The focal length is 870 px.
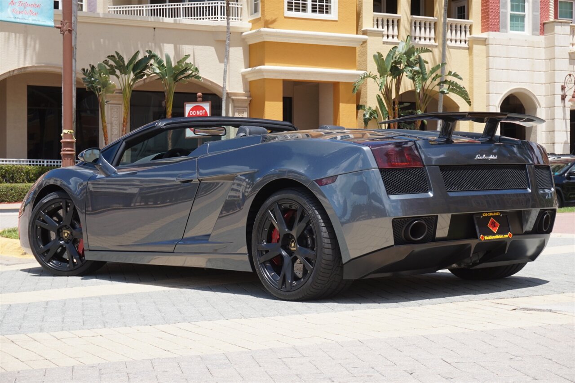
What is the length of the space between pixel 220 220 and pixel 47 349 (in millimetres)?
2022

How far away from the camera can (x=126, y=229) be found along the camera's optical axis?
741 centimetres

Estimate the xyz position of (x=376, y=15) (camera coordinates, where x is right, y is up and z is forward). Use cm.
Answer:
(318, 628, 3089)

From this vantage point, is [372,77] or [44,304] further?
[372,77]

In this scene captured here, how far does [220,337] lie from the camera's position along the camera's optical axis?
5121mm

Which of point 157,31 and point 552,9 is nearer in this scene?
point 157,31

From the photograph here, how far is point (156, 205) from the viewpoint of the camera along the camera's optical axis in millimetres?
7109

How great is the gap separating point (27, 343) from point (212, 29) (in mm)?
24434

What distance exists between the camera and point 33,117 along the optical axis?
30312 millimetres

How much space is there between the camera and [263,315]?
5.80m

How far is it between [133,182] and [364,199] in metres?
2.43

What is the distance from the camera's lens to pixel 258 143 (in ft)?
21.6

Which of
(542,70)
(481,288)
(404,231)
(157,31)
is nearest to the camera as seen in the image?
(404,231)

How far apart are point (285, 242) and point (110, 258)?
6.60 feet

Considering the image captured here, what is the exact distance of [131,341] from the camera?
5055 millimetres

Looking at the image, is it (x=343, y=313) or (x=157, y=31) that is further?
(x=157, y=31)

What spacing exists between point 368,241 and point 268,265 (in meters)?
0.94

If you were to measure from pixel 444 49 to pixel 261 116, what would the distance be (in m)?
7.49

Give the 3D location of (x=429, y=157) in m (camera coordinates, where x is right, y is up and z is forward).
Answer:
(0.98, 0.23, 5.96)

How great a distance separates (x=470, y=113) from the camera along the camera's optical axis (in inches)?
238

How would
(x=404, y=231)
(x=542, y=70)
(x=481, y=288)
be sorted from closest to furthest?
(x=404, y=231) < (x=481, y=288) < (x=542, y=70)

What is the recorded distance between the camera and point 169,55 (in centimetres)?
2794

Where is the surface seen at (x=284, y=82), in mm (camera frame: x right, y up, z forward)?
(-127, 4081, 32625)
